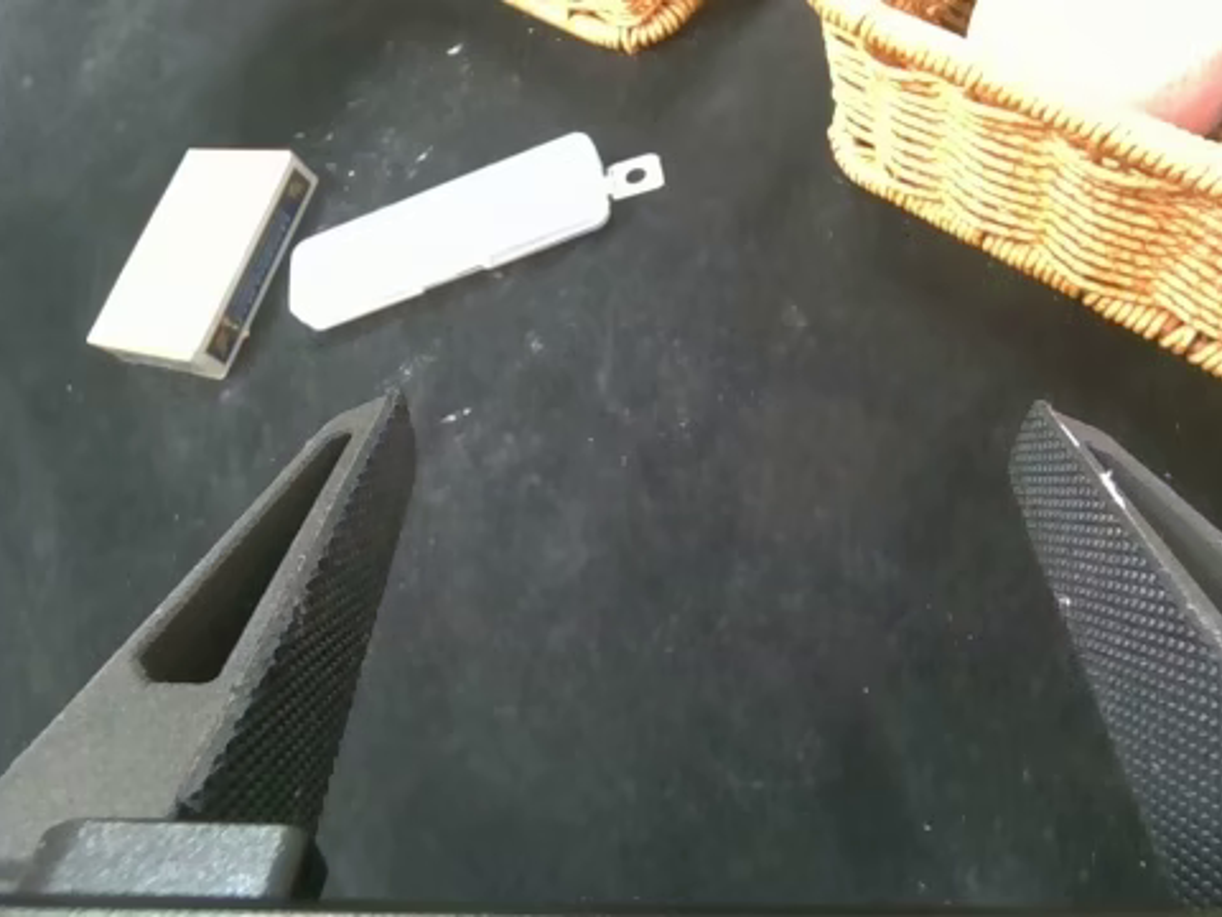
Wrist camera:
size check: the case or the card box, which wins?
The case.
